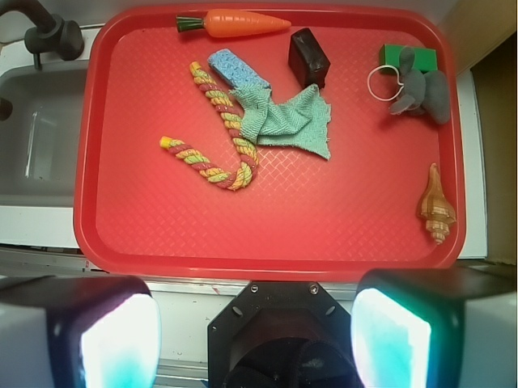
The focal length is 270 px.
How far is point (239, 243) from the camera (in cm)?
30.0
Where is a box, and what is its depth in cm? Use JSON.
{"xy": [308, 56], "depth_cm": 28.0}
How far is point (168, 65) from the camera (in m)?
0.321
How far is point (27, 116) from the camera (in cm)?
33.7
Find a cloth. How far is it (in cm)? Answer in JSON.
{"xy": [287, 121], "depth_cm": 29.3}
